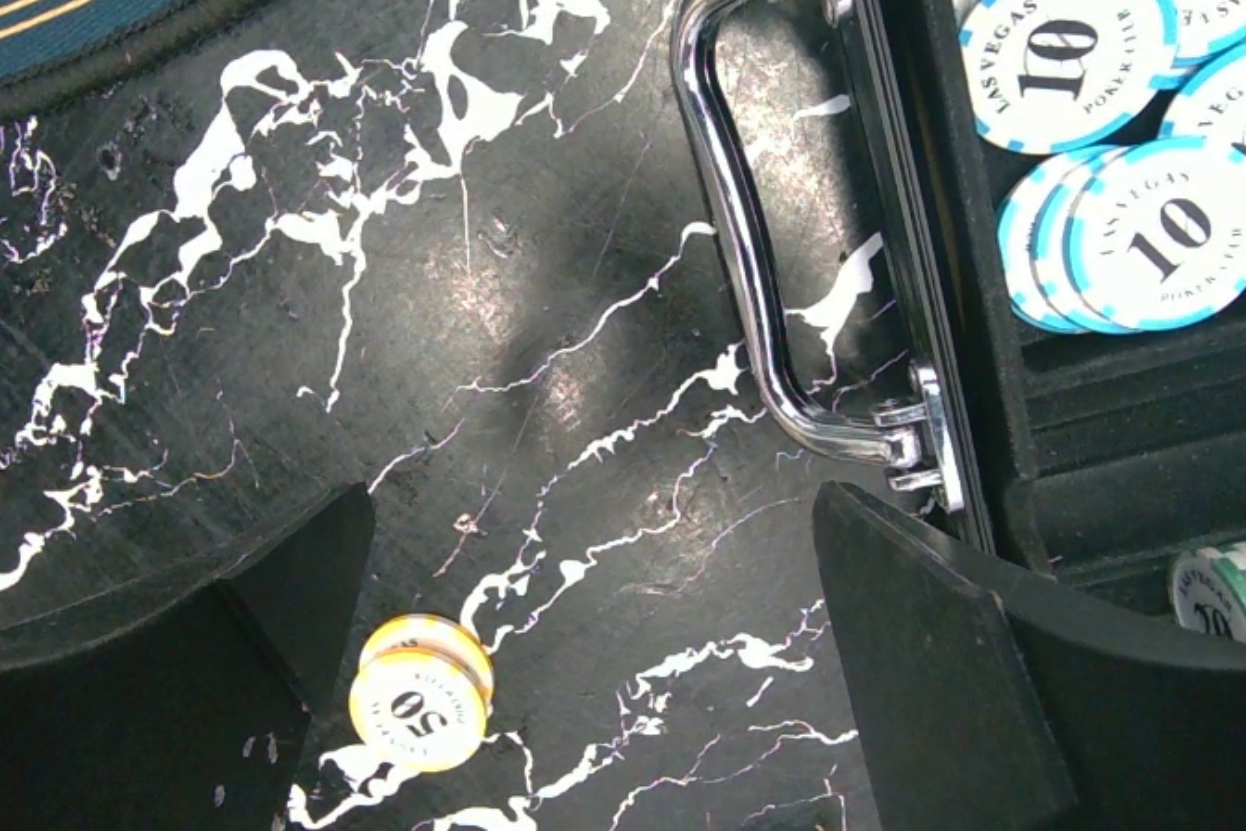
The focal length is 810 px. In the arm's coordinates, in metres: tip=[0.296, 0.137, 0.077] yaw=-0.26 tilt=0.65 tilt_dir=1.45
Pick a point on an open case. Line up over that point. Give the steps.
Open case: pixel (1111, 462)
Where the gripper would land: (614, 412)
Gap right in the image ≈ 0.120 m
Gap up in the image ≈ -0.007 m
Image right, in the arm's axes = (cos(yaw), sin(yaw)) = (cos(-0.26), sin(-0.26)) = (0.966, -0.257)
Image up, in the arm's axes = (-sin(yaw), cos(yaw)) = (0.257, 0.966)
Move = gap right × image right + gap up × image up = 0.120 × (0.966, -0.257) + (-0.007) × (0.257, 0.966) = (0.114, -0.038) m
New position = tip + move = (0.296, 0.137) + (0.114, -0.038) = (0.410, 0.099) m
Length of the move = √(0.114² + (-0.038)²) = 0.120 m
Lined up before the move (within 0.02 m)? 0.120 ≥ 0.02, so no
